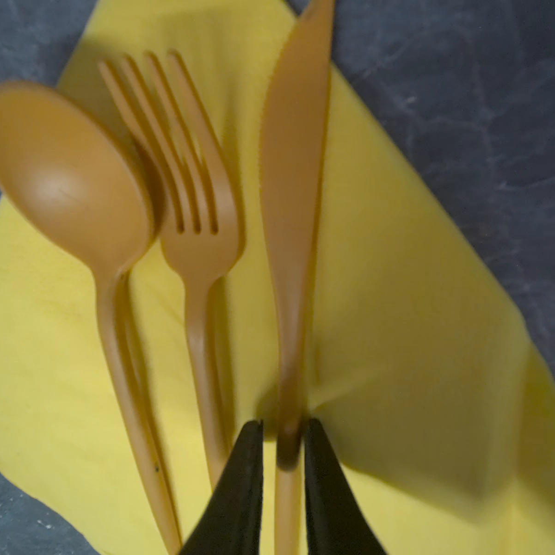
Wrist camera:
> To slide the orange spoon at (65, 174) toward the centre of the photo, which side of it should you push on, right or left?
left
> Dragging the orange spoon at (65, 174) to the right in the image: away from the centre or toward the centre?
toward the centre
